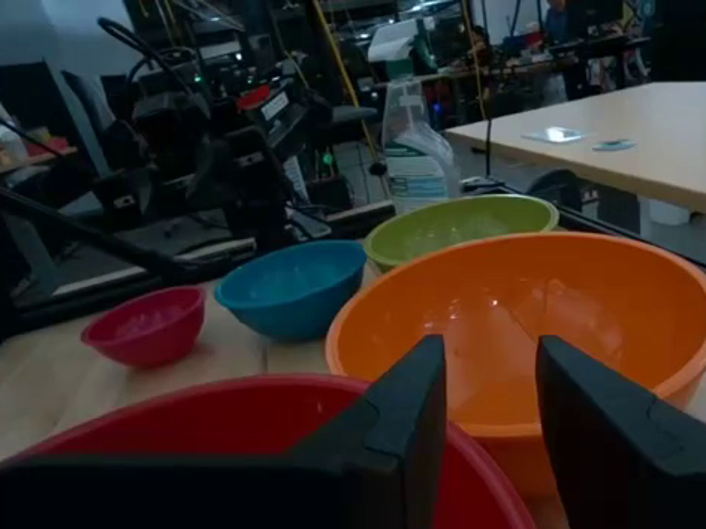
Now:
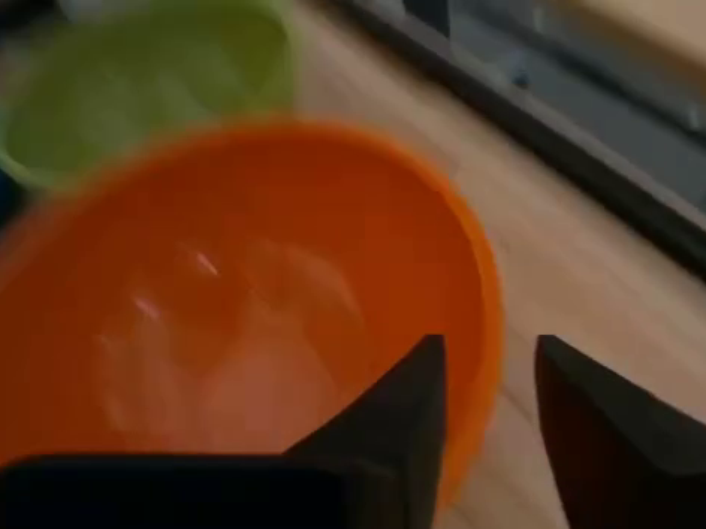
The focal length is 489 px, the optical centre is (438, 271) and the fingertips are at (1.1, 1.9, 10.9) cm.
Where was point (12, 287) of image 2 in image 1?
[380, 289]
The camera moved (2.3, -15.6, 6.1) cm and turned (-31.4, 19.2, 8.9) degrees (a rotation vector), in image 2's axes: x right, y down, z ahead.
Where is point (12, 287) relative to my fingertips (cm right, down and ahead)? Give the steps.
Same point in image 1: (380, 289)
Lens distortion: small
With the camera's turn undone = (380, 289) rotated by (31.4, -19.2, -8.9) degrees = (152, 7)
Shift in y = 7 - 287 = -280 px
Pixels from centre = 7 - 271 = -264 px
Depth = (focal length * move down - pixels from centre * move ahead) / shift = (489 * (-15.6) - (-264) * 6.1) / (-280) = (-7628.4 - (-1610.4)) / (-280) = -6018 / (-280) = 21.5 cm
Right of the camera ≈ -19.0 cm
Down from the camera ≈ 0.7 cm
Offset = (right, down, depth) - fingertips = (-19.0, 0.7, 21.5) - (1.1, 1.9, 10.9) = (-20.1, -1.2, 10.6) cm
Between the fingers? no
